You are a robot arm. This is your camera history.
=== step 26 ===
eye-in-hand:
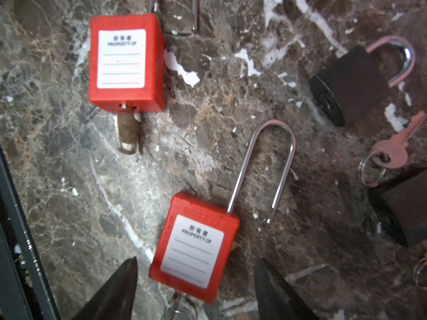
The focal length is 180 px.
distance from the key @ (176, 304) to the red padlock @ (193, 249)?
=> 49 mm.
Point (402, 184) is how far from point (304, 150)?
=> 50 mm.
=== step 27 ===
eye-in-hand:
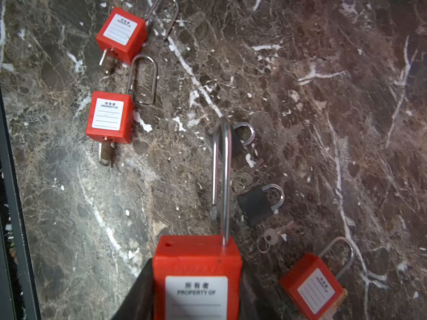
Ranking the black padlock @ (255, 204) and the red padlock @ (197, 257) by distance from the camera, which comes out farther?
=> The black padlock.
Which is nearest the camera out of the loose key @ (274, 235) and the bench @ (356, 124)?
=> The loose key.
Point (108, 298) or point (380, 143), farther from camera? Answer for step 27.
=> Point (380, 143).
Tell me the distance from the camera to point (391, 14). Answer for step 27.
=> 300 mm.
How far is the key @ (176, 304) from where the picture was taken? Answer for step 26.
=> 114 mm.
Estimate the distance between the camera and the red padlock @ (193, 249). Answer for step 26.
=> 96 mm.
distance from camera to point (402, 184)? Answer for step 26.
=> 109 mm.
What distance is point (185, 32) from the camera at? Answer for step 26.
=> 118 mm.
